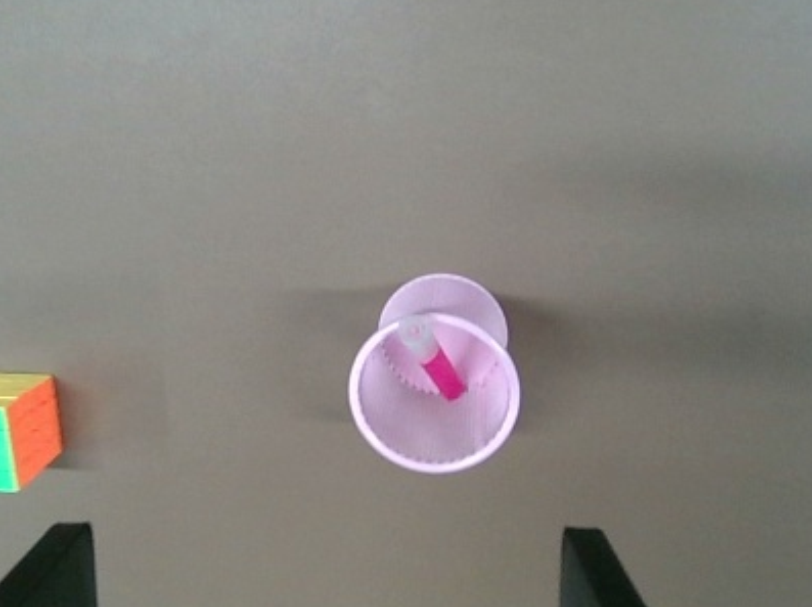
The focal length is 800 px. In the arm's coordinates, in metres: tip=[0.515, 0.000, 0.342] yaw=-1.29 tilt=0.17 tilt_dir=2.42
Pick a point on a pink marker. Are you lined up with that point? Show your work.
Pink marker: at (442, 368)
Spot straight below the gripper: (438, 281)
Error right in the image: about 0.004 m
Error up in the image: about -0.049 m
Image right, in the arm's axes = (cos(yaw), sin(yaw)) = (cos(-1.29), sin(-1.29)) = (0.277, -0.961)
Image up, in the arm's axes = (-sin(yaw), cos(yaw)) = (0.961, 0.277)
Move = error right * image right + error up * image up = 0.004 * (0.277, -0.961) + (-0.049) * (0.961, 0.277) = (-0.046, -0.017) m
Goal = tip + move = (0.515, 0.000) + (-0.046, -0.017) = (0.469, -0.017) m
Distance to move = sqrt((-0.046)^2 + (-0.017)^2) = 0.049 m
Lined up (within 0.02 m)? 0.049 >= 0.02, so no
